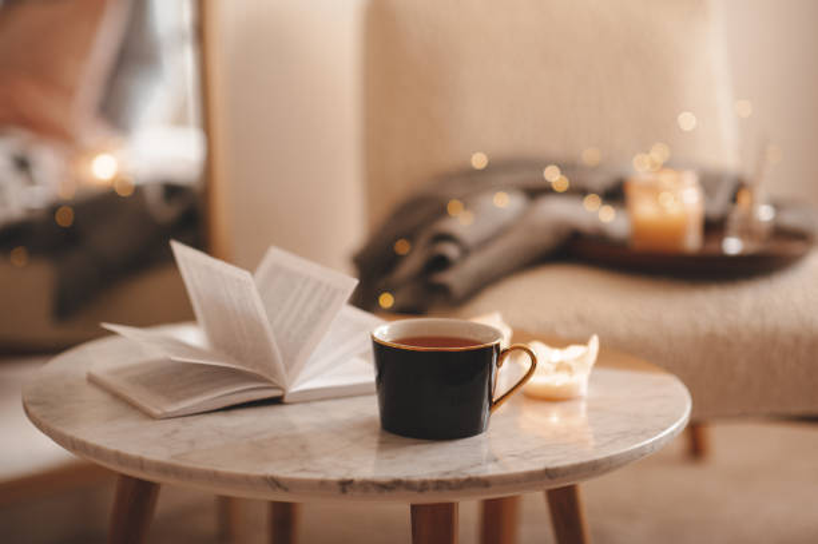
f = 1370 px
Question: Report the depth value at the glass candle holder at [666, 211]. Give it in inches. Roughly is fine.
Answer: Approx. 66 in.

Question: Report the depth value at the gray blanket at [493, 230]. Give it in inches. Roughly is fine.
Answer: Approx. 69 in.

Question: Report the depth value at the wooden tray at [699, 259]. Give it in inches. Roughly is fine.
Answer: Approx. 64 in.

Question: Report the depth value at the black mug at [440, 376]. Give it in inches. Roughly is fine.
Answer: Approx. 43 in.

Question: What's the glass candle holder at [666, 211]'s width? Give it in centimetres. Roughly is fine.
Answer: Approx. 10 cm.

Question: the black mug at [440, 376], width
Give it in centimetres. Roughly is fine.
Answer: Approx. 13 cm.

